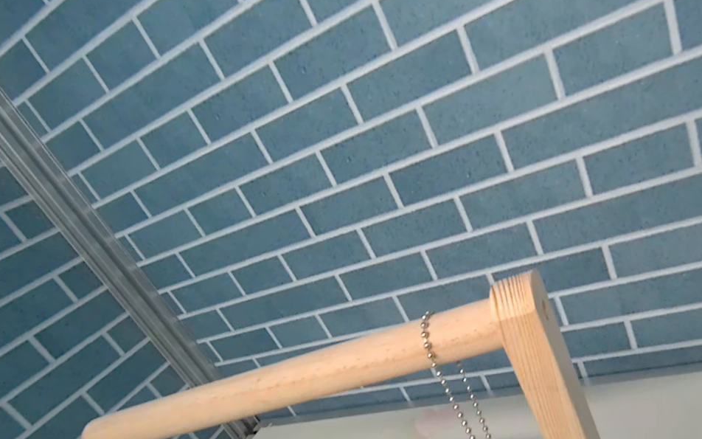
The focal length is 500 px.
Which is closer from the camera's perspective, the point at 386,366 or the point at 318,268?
the point at 386,366

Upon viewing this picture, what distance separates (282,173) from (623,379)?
419 mm

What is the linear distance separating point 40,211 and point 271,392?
2.060 ft

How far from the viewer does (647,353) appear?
0.445 m

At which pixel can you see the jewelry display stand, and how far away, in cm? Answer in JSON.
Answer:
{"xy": [568, 412], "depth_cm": 16.3}

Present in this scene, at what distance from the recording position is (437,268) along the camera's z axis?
1.768 feet

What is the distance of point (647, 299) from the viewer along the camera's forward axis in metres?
0.425

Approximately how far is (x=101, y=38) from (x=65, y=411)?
1.315ft

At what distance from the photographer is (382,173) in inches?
20.75

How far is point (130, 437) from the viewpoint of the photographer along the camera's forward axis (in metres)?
0.262

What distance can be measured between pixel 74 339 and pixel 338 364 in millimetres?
625

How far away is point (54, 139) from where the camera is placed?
2.447 feet

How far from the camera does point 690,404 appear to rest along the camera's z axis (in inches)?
14.31

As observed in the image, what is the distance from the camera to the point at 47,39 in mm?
673

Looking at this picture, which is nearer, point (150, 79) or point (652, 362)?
point (652, 362)

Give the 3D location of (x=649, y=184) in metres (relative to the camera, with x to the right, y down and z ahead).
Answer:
(0.253, -0.033, 0.389)

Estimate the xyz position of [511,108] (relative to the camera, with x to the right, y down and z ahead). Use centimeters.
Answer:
(13.9, -9.0, 43.2)

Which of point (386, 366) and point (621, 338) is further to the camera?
point (621, 338)
